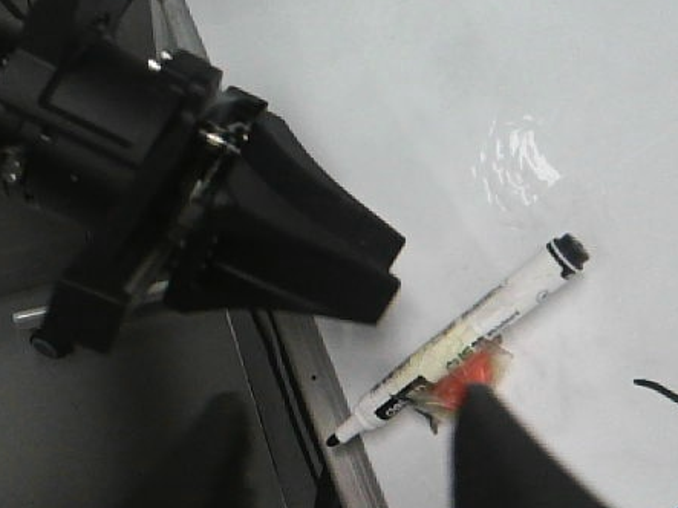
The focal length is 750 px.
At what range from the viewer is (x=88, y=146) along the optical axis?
231 millimetres

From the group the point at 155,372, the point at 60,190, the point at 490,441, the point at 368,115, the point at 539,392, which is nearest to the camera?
the point at 490,441

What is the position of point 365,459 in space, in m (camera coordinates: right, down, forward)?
(0.012, 0.092, 0.338)

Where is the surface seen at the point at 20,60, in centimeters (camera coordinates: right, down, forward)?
(-9.5, -5.8, 22.7)

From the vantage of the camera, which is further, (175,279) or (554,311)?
(554,311)

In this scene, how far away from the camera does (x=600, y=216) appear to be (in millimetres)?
296

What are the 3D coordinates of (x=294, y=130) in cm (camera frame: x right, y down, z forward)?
(-2.5, -7.1, 43.0)

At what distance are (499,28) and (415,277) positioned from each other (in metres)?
0.126

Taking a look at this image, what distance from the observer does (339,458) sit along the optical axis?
34.2cm

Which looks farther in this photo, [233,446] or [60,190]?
[60,190]

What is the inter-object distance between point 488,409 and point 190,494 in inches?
1.71

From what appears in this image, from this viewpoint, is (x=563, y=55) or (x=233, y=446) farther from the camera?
(x=563, y=55)

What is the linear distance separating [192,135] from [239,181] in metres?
0.020

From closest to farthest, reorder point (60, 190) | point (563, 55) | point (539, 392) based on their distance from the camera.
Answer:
point (60, 190), point (539, 392), point (563, 55)

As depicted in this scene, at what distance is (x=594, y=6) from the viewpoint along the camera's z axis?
0.322 meters

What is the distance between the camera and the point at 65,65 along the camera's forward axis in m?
0.229

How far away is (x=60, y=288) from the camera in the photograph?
0.214 metres

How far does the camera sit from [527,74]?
0.337m

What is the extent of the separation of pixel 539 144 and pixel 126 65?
17.7cm

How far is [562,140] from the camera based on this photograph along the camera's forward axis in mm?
316

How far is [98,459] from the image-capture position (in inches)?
50.42

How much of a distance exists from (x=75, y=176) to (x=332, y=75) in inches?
8.60

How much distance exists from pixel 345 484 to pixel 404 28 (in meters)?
0.234
